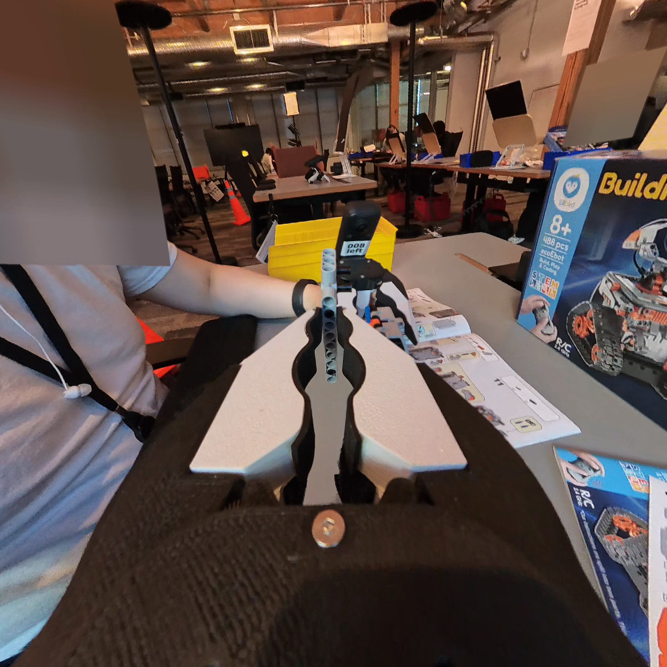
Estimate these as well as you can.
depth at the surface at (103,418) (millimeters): 316
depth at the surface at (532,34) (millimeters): 4796
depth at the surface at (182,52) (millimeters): 4891
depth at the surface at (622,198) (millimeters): 265
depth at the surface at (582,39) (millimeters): 2385
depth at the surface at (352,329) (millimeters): 114
